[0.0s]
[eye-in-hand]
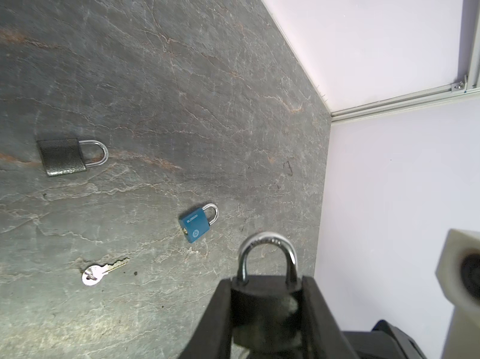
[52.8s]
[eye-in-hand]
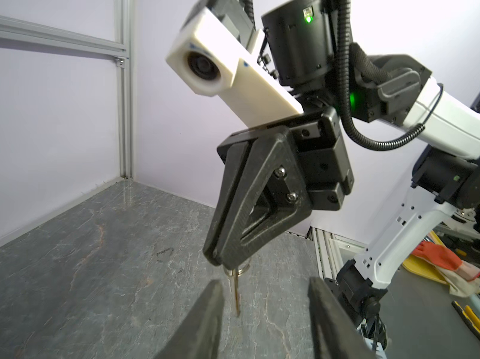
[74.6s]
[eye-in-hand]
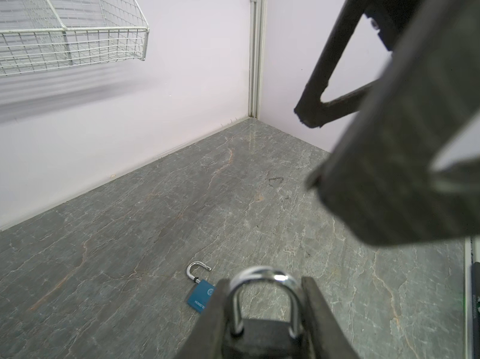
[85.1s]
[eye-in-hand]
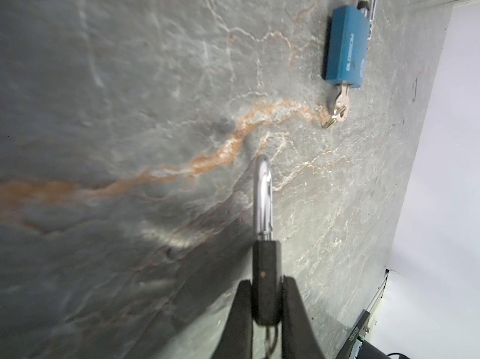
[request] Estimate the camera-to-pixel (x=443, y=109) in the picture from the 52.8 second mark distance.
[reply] 22.5 cm
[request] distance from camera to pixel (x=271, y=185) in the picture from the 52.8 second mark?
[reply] 14.3 cm
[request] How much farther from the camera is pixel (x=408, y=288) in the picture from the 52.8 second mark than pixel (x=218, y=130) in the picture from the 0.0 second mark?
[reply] 21.7 cm
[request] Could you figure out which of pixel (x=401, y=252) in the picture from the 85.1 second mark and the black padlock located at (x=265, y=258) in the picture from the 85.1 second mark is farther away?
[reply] pixel (x=401, y=252) in the picture from the 85.1 second mark
